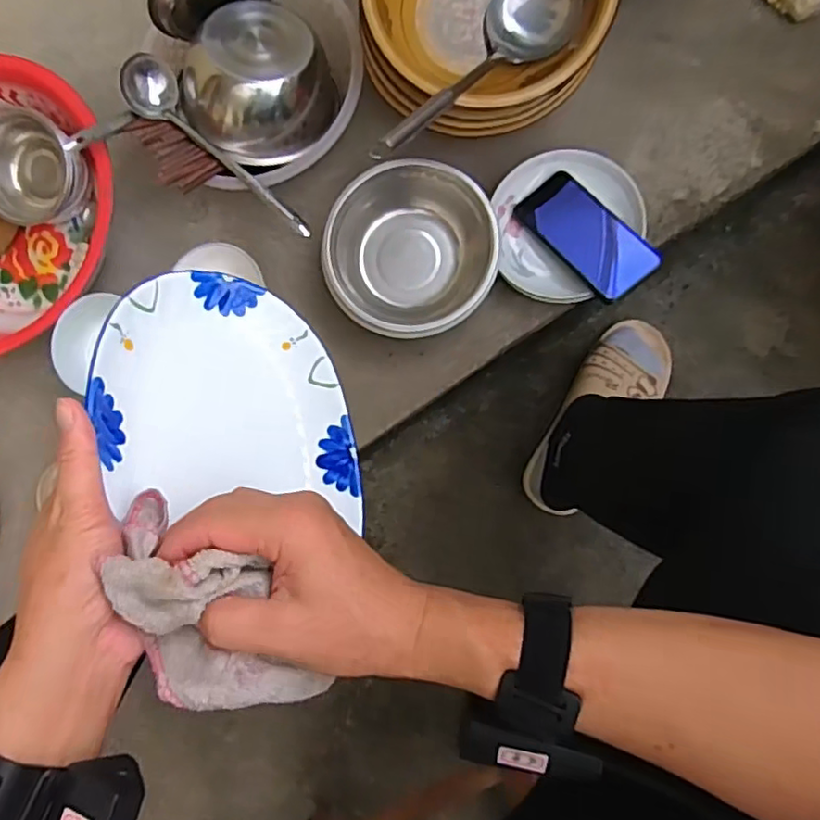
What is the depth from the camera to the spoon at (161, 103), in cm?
69.6
